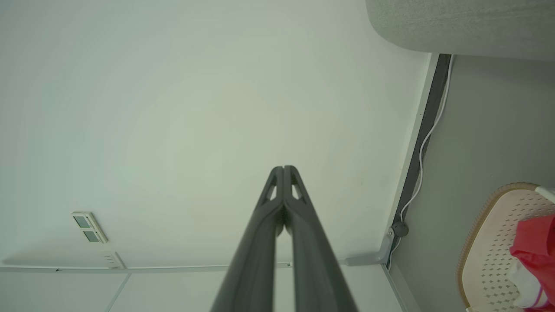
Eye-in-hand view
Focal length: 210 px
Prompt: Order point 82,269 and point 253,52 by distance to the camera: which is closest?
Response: point 253,52

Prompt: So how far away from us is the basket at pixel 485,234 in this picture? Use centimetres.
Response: 33.9

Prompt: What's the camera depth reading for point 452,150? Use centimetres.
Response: 53.7

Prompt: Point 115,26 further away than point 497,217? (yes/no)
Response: Yes

